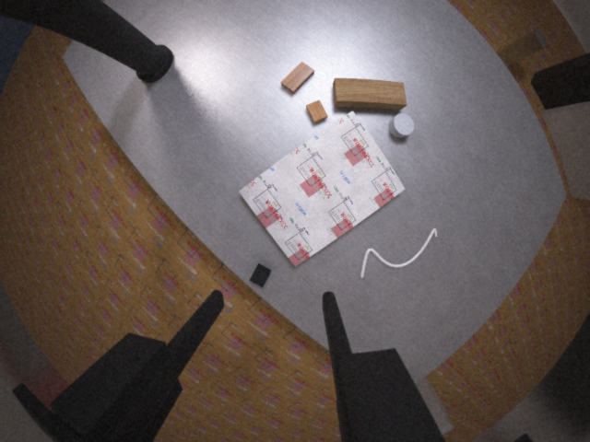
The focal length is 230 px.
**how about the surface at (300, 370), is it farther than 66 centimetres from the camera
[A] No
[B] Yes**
[B]

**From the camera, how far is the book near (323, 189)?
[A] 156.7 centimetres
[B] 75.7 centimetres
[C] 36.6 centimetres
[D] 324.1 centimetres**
[C]

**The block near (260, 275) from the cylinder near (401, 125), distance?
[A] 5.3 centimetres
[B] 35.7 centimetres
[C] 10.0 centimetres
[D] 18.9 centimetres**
[B]

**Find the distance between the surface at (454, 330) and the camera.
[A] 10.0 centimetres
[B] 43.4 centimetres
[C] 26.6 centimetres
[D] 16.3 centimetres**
[B]

